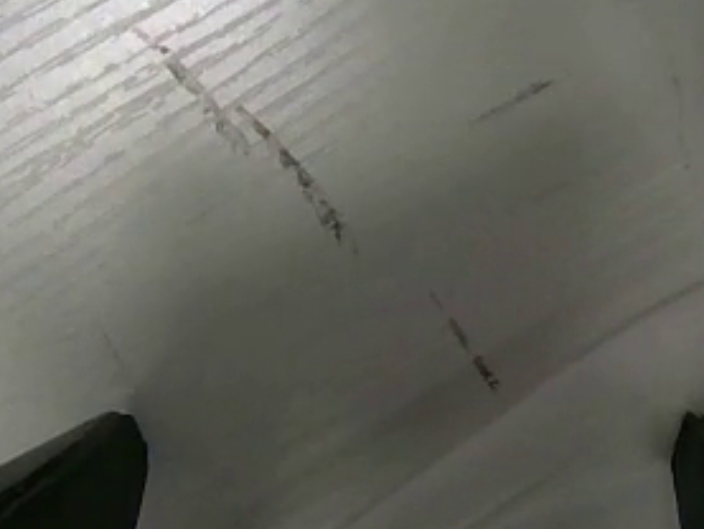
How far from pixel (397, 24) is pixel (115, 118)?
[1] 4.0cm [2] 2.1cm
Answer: 1
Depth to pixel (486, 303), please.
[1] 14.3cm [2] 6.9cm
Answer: 1
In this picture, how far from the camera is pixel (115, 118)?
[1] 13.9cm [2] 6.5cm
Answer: 1
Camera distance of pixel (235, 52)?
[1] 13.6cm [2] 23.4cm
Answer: 1
